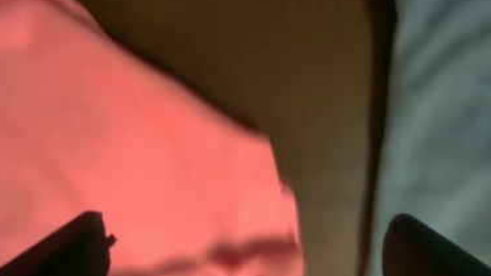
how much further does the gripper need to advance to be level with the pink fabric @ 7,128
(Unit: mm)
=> Around 136 millimetres forward.
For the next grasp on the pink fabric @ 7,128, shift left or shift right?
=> For the pink fabric @ 7,128, it's left.
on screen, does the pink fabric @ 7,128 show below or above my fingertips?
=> In the picture, the pink fabric @ 7,128 is above the fingertips.
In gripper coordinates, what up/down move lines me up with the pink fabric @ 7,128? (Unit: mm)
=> It's 55 millimetres down.
